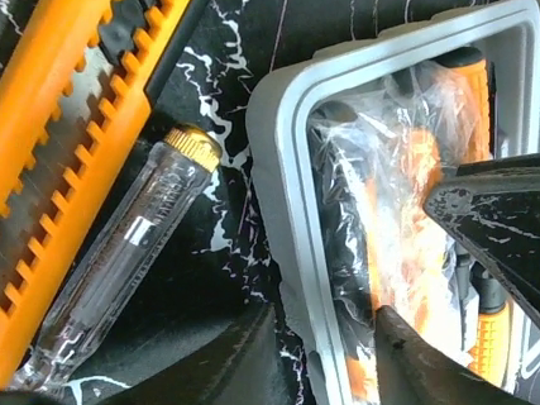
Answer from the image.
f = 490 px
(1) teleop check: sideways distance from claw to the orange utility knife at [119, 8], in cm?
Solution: 3.7 left
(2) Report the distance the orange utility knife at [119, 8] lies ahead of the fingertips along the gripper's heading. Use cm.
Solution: 1.2
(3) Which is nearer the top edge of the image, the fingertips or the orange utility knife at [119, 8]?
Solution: the orange utility knife at [119, 8]
